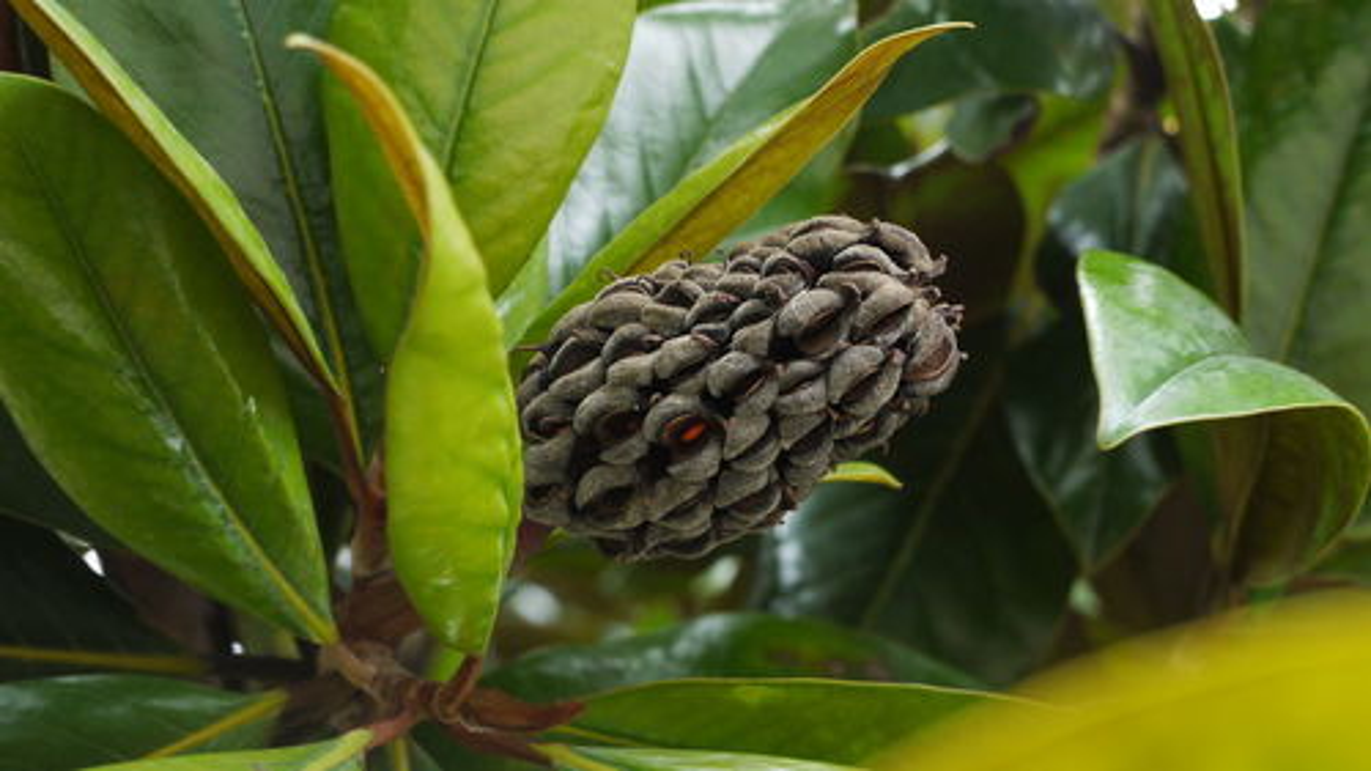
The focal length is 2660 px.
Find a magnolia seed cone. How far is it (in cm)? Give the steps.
Location: (733, 388)
Endpoints: (525, 497), (941, 267)
Size in pixels = sqrt((941 - 525)^2 + (497 - 267)^2) = 475 px
Real size: about 9.9 cm
Distance = focal length * real size / size in pixels = 2660 * 9.9 / 475 = 55.4 cm
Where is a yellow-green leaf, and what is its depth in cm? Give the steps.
Location: (445, 399)
Endpoints: (363, 64), (478, 651)
Size in pixels = sqrt((478 - 363)^2 + (651 - 64)^2) = 598 px
Real size: about 11.5 cm
Distance = focal length * real size / size in pixels = 2660 * 11.5 / 598 = 51.2 cm
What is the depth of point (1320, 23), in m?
0.793
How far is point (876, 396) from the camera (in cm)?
54.8
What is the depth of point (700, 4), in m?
0.750
